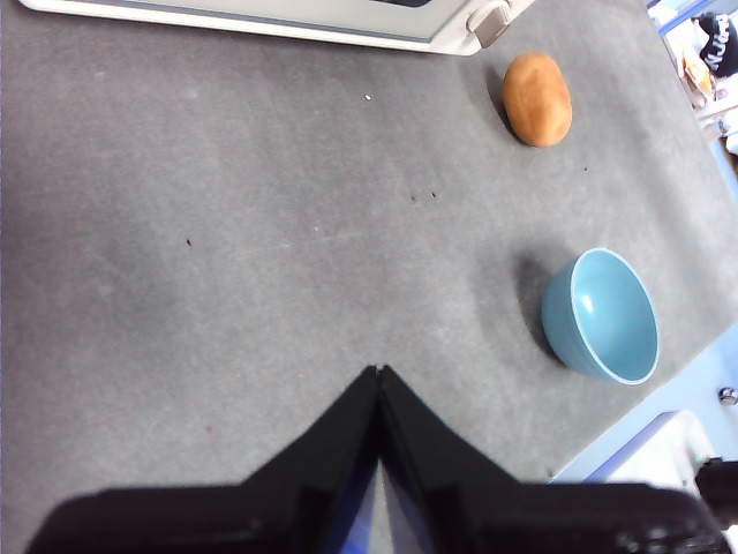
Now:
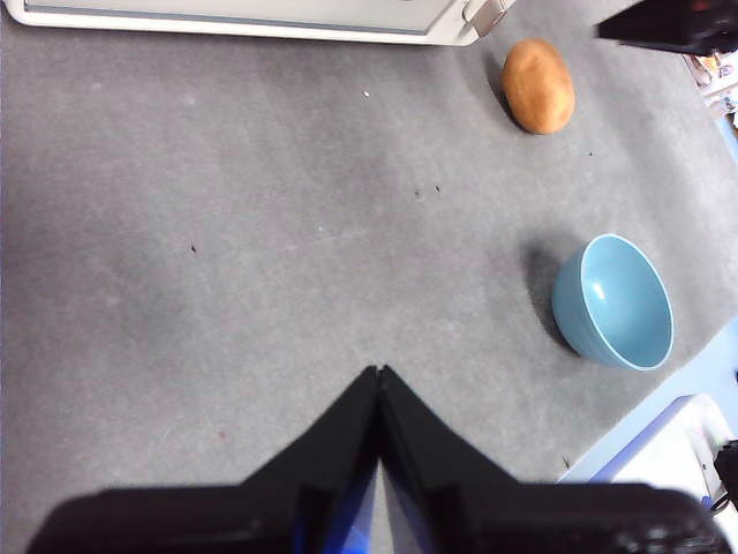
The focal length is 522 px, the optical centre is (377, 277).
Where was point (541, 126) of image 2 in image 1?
[538, 139]
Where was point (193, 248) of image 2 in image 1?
[188, 241]
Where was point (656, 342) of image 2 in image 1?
[642, 357]
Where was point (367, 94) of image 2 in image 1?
[368, 97]
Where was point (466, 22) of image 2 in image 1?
[469, 32]
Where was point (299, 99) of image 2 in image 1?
[301, 99]
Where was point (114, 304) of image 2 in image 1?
[106, 293]
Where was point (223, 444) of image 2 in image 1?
[209, 439]
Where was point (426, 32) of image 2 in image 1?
[429, 40]
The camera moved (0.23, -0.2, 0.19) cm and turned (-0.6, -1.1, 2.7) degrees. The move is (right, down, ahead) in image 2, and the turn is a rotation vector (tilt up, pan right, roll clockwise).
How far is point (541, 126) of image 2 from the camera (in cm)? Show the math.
In image 1: (538, 139)
Lens distortion: small
Without the rotation = (538, 139) rotated by (0.6, 1.1, -2.7) degrees = (543, 125)
Parallax in x = 543 - 541 = 2 px, too small to triangulate
Estimated depth ≈ 52.4 cm
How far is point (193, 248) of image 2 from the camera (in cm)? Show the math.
In image 1: (188, 241)
Lens distortion: small
Without the rotation = (188, 241) rotated by (0.6, 1.1, -2.7) degrees = (198, 244)
Parallax in x = 198 - 193 = 5 px, too small to triangulate
Estimated depth ≈ 32.1 cm
